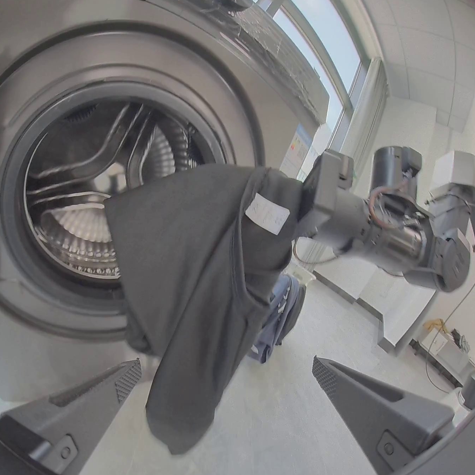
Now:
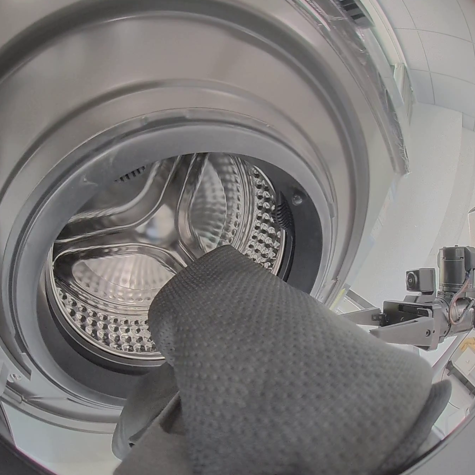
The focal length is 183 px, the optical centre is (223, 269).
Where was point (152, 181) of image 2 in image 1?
[108, 143]
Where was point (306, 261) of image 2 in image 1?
hidden
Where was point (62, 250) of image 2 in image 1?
[35, 201]
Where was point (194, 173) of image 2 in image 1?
[145, 137]
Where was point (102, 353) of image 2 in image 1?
[52, 258]
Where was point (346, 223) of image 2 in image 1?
[241, 154]
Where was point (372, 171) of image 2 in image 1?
[259, 113]
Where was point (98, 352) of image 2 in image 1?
[48, 256]
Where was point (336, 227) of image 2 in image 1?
[230, 156]
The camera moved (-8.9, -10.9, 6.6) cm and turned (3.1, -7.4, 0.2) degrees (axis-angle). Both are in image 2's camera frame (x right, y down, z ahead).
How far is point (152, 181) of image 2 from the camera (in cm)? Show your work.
In image 1: (108, 143)
Lens distortion: too large to triangulate
Depth by eye ≈ 31.8 cm
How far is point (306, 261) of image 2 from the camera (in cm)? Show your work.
In image 1: hidden, so can't triangulate
Depth by eye ≈ 22.0 cm
